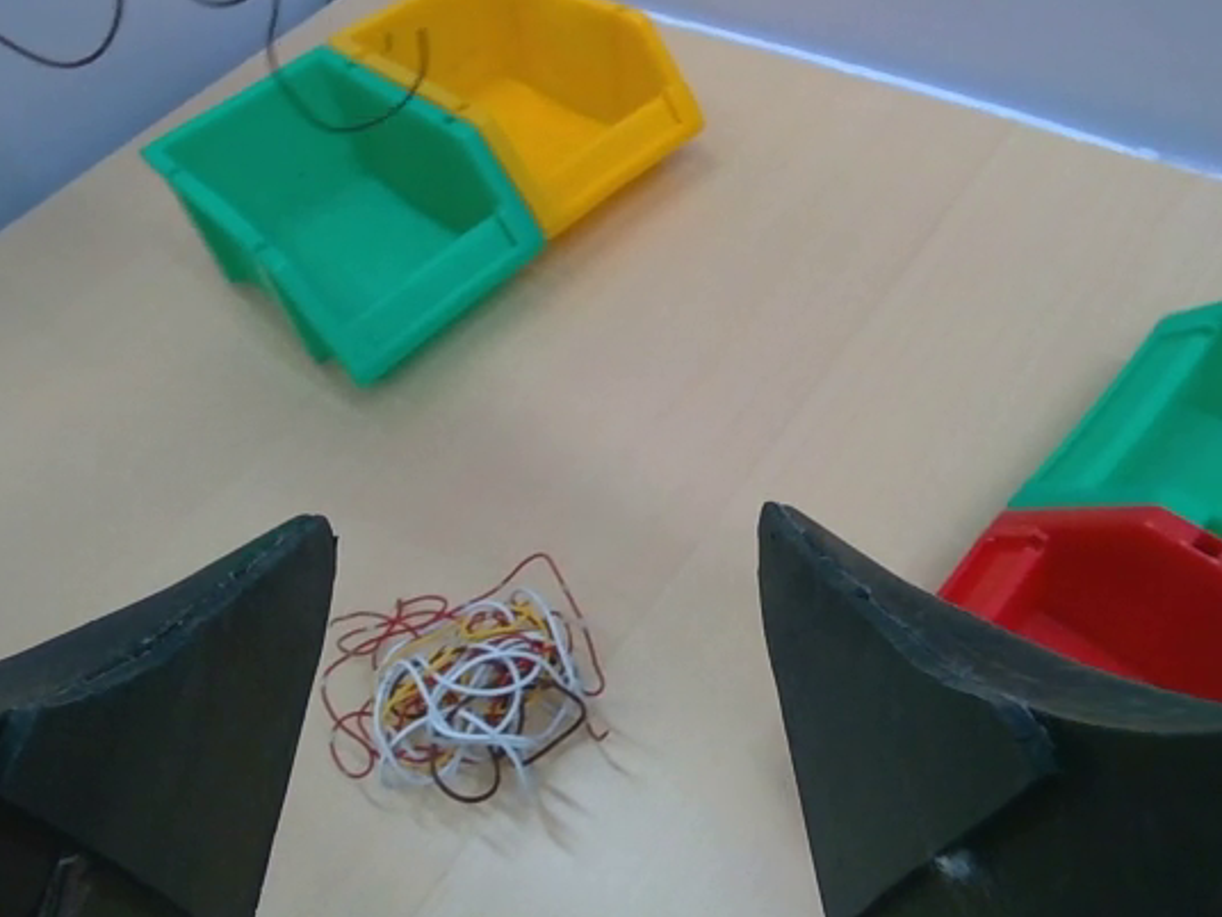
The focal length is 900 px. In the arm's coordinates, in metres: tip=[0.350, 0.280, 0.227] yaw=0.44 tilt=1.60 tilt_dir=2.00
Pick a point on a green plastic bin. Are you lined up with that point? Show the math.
Green plastic bin: pixel (375, 229)
Going straight down, the gripper lands at: (651, 872)
Error right in the picture ≈ -0.134 m
Error up in the picture ≈ 0.339 m
Picture right, in the arm's axes = (cos(yaw), sin(yaw)) = (cos(0.44), sin(0.44)) = (0.905, 0.426)
Picture up, in the arm's axes = (-sin(yaw), cos(yaw)) = (-0.426, 0.905)
Move = error right × picture right + error up × picture up = -0.134 × (0.905, 0.426) + 0.339 × (-0.426, 0.905) = (-0.266, 0.250) m
New position = tip + move = (0.350, 0.280) + (-0.266, 0.250) = (0.084, 0.530) m
Length of the move = √((-0.266)² + 0.250²) = 0.365 m
Lined up (within 0.02 m)? 0.365 ≥ 0.02, so no
